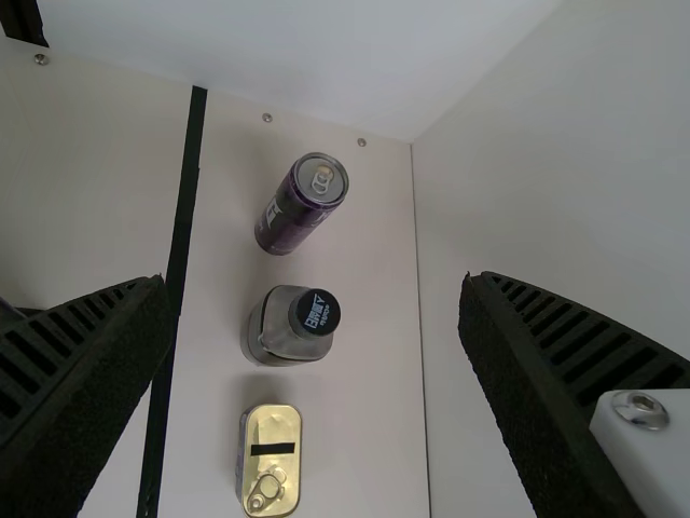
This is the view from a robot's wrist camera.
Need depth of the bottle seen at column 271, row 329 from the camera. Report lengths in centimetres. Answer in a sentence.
It's about 36.0 cm away.

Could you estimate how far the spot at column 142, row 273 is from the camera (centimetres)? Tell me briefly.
Approximately 44.6 cm.

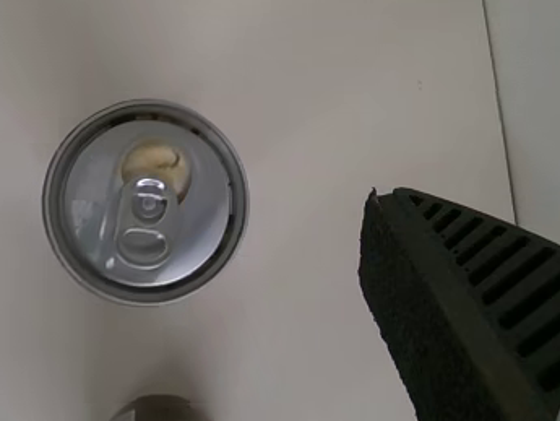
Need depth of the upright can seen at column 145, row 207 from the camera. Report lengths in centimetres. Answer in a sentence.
It's about 16.8 cm away.

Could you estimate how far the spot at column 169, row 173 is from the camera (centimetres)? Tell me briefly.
Approximately 16.9 cm.

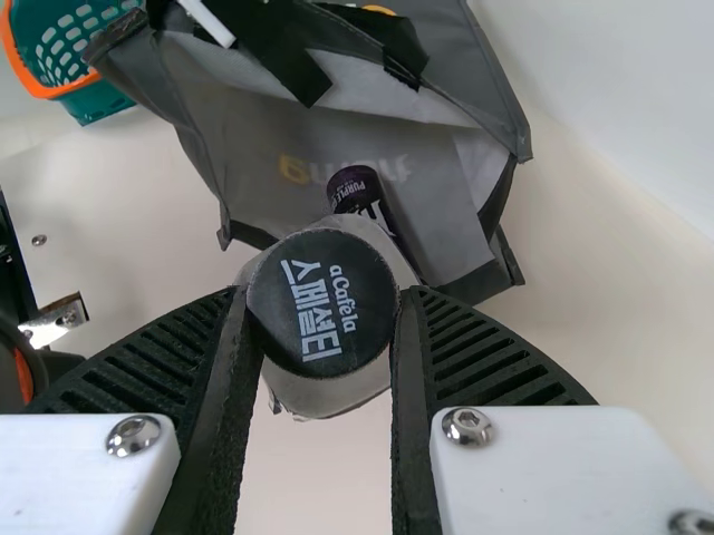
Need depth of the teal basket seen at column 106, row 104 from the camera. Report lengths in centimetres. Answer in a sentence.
It's about 53.5 cm away.

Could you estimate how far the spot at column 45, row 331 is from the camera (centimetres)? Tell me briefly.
Approximately 40.6 cm.

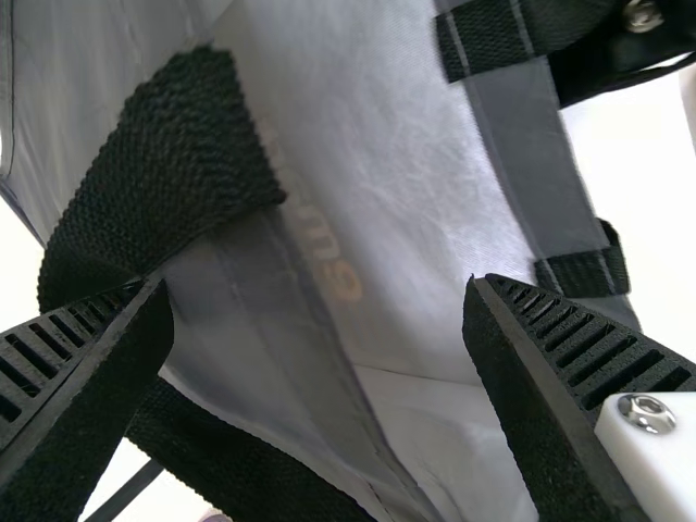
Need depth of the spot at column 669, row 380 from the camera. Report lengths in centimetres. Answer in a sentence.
It's about 7.2 cm away.

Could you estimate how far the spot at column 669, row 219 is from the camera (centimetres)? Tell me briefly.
Approximately 33.1 cm.

